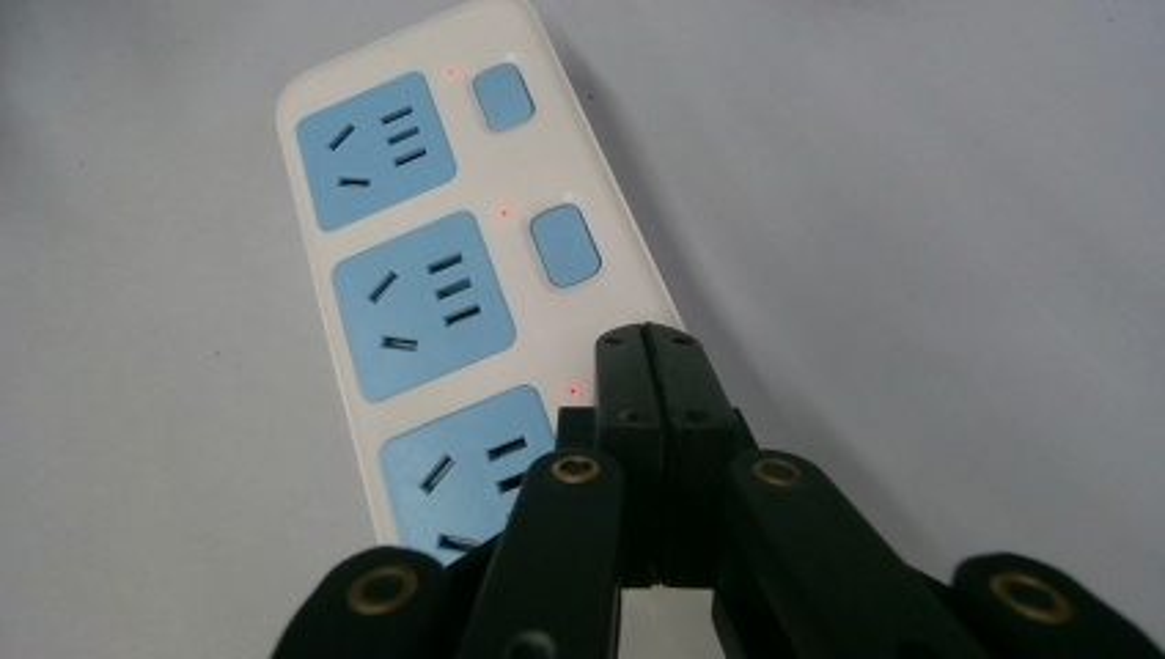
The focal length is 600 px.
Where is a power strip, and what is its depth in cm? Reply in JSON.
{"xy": [479, 256], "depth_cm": 12.6}
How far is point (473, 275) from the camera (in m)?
0.125
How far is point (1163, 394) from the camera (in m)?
0.123
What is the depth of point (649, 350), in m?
0.090
